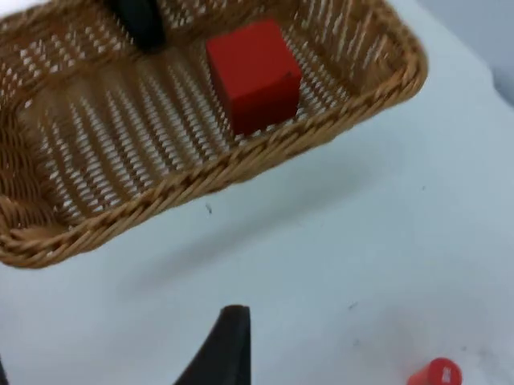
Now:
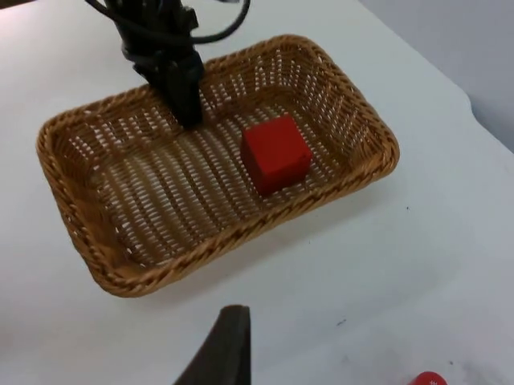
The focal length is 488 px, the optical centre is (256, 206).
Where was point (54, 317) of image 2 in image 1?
[61, 297]
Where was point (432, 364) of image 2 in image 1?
[445, 349]
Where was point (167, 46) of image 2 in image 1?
moved
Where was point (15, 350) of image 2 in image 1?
[22, 330]
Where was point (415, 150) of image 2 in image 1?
[432, 129]
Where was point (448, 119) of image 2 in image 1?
[467, 97]
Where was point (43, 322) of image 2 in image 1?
[51, 303]
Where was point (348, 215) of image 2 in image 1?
[361, 196]
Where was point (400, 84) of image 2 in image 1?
hidden
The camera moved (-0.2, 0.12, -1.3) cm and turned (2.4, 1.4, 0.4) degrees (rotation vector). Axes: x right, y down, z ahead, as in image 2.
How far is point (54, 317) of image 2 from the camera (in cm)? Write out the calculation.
Match in image 1: (61, 297)
Lens distortion: small
With the camera's turn undone = (61, 297) rotated by (-2.4, -1.4, -0.4) degrees = (46, 321)
Parallax in x = 46 - 54 = -8 px, too small to triangulate
Estimated depth ≈ 48.5 cm
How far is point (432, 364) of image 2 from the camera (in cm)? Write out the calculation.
Match in image 1: (445, 349)
Lens distortion: small
With the camera's turn undone = (445, 349) rotated by (-2.4, -1.4, -0.4) degrees = (435, 369)
Parallax in y = 369 - 364 = 5 px, too small to triangulate
Estimated depth ≈ 49.3 cm
